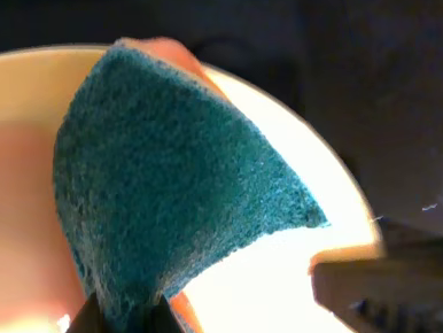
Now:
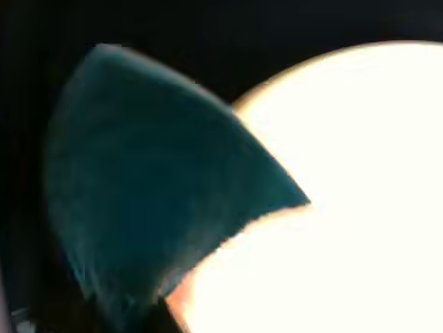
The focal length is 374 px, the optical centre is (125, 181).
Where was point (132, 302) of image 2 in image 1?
on the gripper
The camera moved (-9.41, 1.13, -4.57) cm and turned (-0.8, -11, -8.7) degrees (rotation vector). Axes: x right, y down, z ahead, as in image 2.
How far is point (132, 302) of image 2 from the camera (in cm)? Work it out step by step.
Match in image 1: it moves with the camera, so can't triangulate
Depth ≈ 8.4 cm
